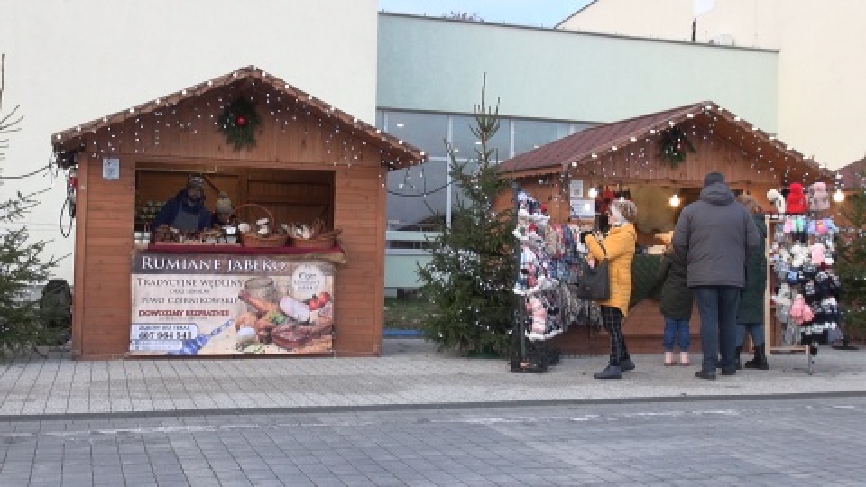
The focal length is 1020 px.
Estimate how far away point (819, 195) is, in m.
12.48
